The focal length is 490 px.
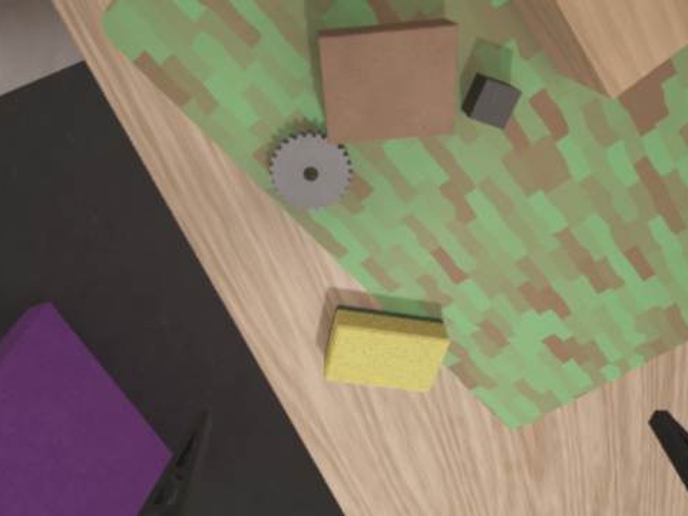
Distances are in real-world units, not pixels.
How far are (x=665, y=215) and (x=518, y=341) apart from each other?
0.510 ft

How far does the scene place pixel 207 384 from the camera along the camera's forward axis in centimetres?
163.3

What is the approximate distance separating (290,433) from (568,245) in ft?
5.179

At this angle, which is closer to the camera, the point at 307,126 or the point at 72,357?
the point at 307,126

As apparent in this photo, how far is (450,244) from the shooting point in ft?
1.266

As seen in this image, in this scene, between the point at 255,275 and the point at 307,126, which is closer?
the point at 307,126

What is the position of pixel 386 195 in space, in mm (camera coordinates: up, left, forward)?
(46, -31, 361)

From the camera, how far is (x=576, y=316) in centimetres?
43.0

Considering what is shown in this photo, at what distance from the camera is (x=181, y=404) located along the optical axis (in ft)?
5.506

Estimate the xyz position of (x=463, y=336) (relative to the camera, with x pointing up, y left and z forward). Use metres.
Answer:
(-0.070, -0.107, 0.436)

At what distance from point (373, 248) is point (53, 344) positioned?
1.351 m

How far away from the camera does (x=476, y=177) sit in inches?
14.05

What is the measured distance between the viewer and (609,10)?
23.9cm

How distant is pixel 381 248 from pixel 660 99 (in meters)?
0.217

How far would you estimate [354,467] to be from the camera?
1.735 ft

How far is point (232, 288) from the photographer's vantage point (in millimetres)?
400
